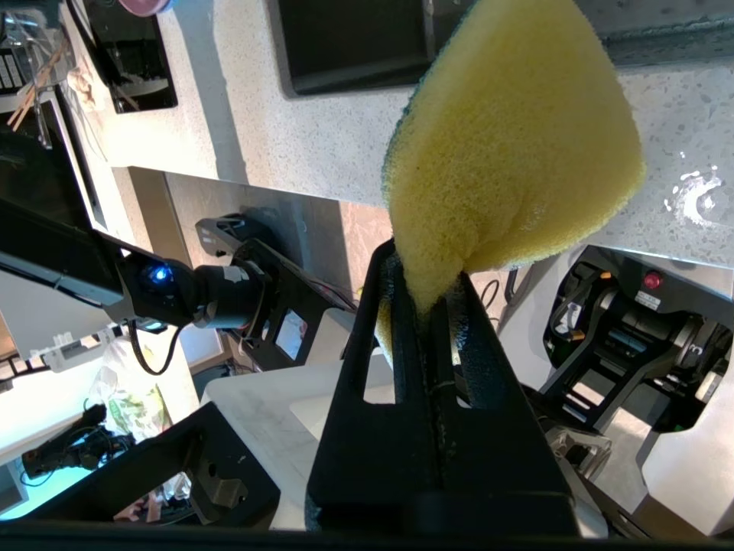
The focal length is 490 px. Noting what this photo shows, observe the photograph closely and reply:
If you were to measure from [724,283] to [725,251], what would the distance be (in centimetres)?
68.9

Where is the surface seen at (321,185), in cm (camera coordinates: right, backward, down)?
(-4.7, -50.5, -9.2)

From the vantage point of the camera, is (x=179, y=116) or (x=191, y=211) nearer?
(x=179, y=116)

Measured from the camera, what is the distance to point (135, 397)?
1.62m

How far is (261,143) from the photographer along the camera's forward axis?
1.873 ft

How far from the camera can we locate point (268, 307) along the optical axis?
677mm

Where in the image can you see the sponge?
(511, 145)

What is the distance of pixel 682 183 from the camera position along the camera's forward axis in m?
0.25

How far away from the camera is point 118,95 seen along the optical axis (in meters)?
0.91

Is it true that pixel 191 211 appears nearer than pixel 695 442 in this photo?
No

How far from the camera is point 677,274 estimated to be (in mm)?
858

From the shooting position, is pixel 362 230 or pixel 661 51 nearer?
pixel 661 51

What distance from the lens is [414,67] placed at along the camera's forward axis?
0.59 metres

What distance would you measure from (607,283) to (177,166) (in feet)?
2.80

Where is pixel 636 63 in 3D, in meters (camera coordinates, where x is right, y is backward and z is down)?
(0.144, -0.262, -0.113)

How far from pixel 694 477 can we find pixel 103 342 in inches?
79.81

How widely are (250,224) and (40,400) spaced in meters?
1.91

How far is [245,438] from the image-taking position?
1.053ft
